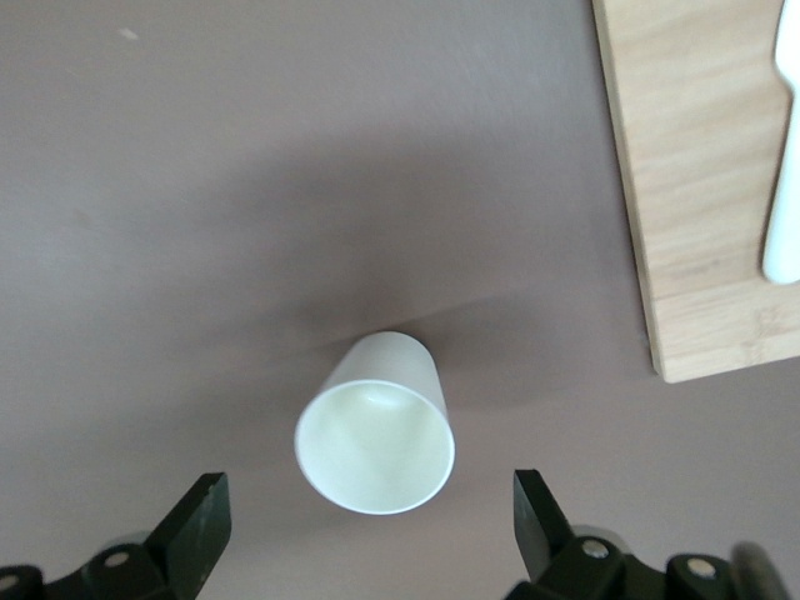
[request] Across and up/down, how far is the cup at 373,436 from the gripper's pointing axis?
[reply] 6 millimeters left; 34 millimeters down
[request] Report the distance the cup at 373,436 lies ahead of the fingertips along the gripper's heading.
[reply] 120 millimeters
